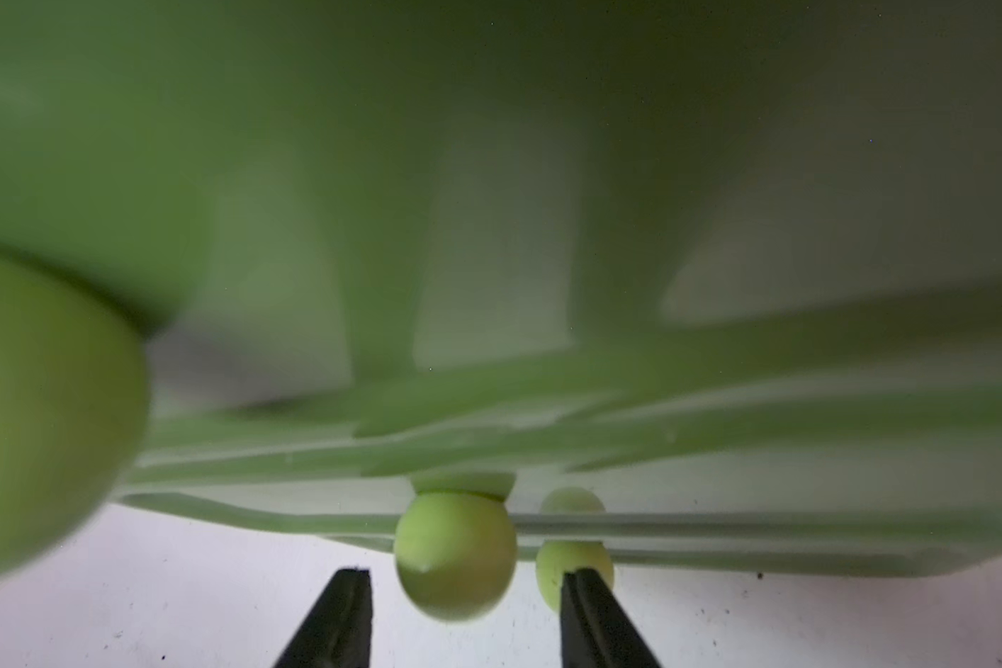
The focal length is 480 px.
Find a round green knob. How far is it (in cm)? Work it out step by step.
Location: (456, 534)
Edge pixels: (395, 554), (516, 559)
Size in pixels = sqrt((516 - 395)^2 + (559 - 554)^2) = 121 px
Physical size: about 2.5 cm
Depth = focal length * physical size / size in pixels = 480 * 2.5 / 121 = 9.9 cm
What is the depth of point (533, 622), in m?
0.19
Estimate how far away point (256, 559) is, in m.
0.28
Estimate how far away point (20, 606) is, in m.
0.38
